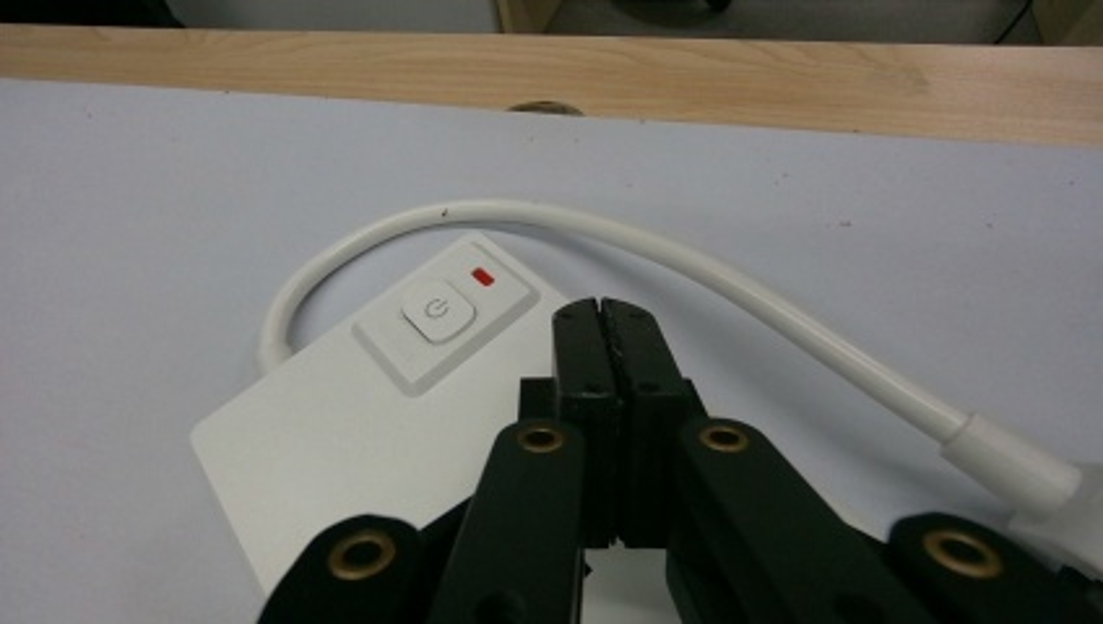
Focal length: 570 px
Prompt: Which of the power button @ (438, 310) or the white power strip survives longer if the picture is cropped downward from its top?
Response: the white power strip

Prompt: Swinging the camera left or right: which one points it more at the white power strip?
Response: left

